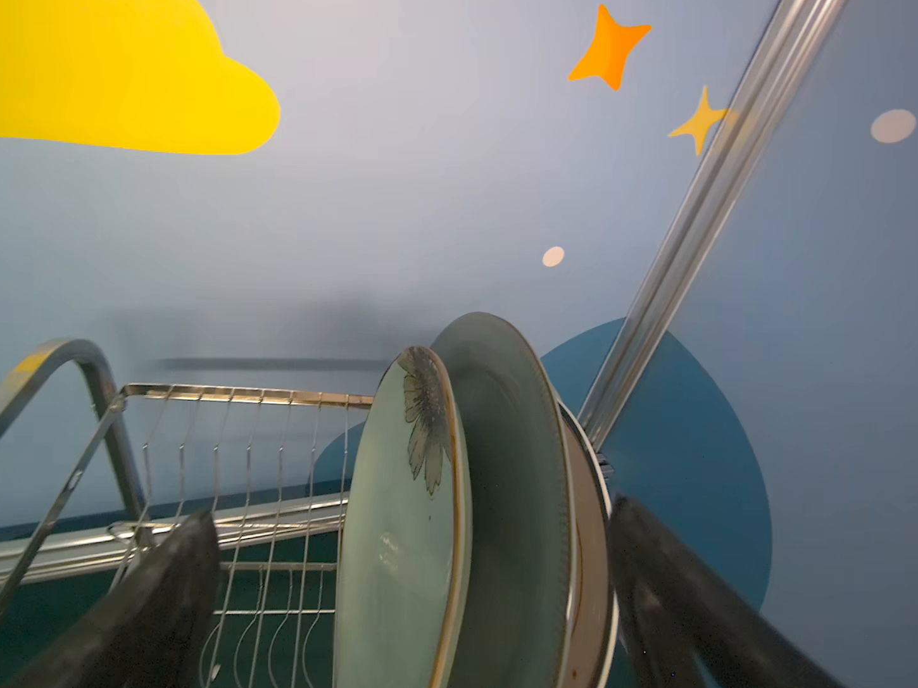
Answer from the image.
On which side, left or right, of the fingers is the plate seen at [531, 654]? Right.
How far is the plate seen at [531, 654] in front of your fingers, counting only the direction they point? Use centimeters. 1.8 cm.
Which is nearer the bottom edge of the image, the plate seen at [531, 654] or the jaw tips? The plate seen at [531, 654].
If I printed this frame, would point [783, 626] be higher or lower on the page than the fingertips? Lower.
